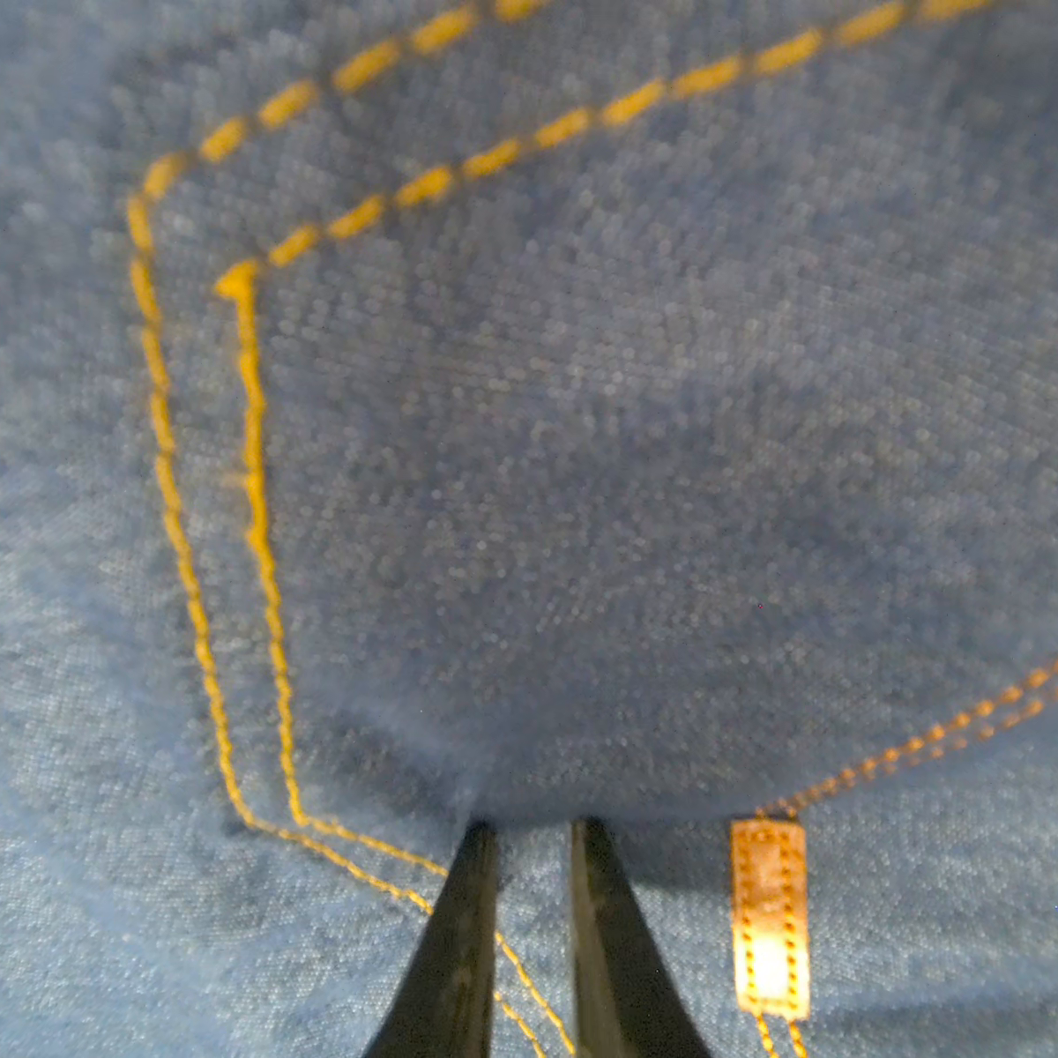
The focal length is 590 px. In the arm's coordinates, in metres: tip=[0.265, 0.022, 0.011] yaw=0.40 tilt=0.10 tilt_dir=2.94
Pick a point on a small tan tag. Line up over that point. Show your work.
Small tan tag: pixel (768, 846)
Going straight down, the gripper lands at: (534, 856)
Error right in the image: about 0.036 m
Error up in the image: about 0.005 m
Image right, in the arm's axes = (cos(yaw), sin(yaw)) = (cos(0.40), sin(0.40)) = (0.921, 0.389)
Image up, in the arm's axes = (-sin(yaw), cos(yaw)) = (-0.389, 0.921)
Move = error right * image right + error up * image up = 0.036 * (0.921, 0.389) + 0.005 * (-0.389, 0.921) = (0.031, 0.019) m
Target = tip + move = (0.265, 0.022) + (0.031, 0.019) = (0.296, 0.041) m
Length of the move = sqrt(0.031^2 + 0.019^2) = 0.036 m
Already lined up (within 0.02 m)? 0.036 >= 0.02, so no
